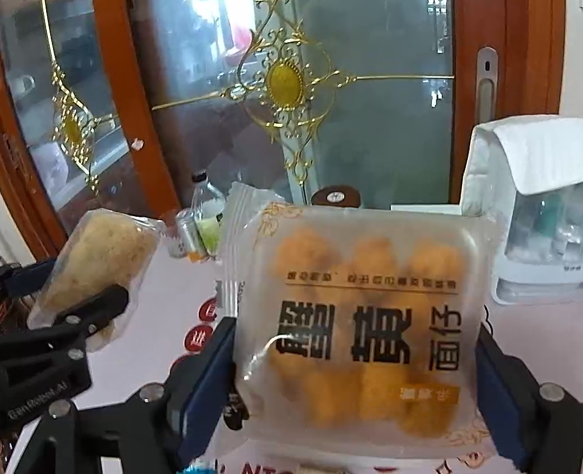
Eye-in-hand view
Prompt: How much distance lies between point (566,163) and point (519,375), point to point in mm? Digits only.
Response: 392

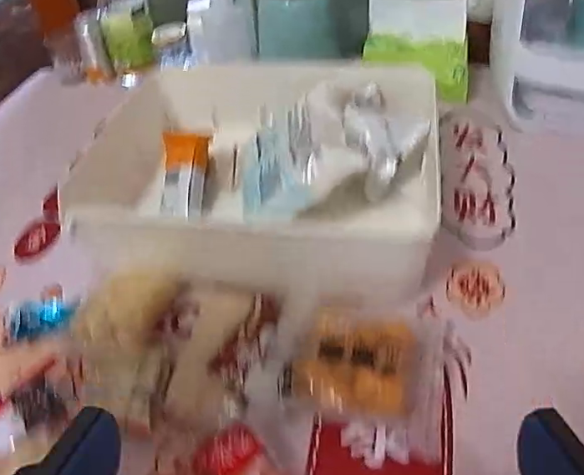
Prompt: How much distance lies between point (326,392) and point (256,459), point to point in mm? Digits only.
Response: 60

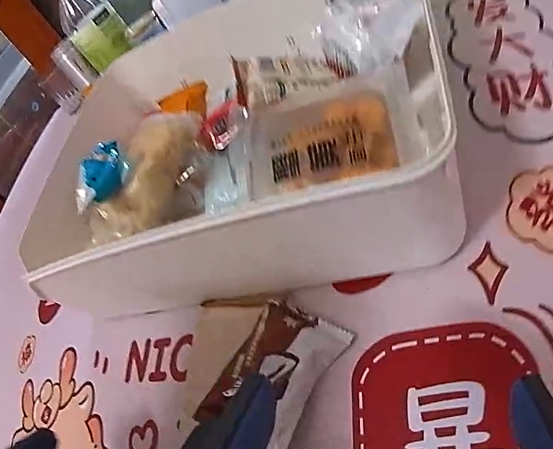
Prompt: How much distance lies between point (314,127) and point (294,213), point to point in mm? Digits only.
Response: 75

